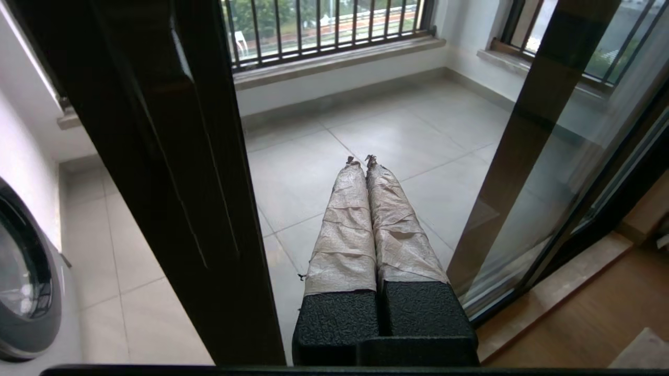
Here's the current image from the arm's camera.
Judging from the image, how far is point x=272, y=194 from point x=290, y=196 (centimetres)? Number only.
9.9
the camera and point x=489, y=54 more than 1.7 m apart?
Yes
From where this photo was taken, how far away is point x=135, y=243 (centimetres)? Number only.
151.6
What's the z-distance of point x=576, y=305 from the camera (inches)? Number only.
49.4
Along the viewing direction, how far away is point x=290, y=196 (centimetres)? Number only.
179.4
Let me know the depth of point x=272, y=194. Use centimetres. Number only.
180.3
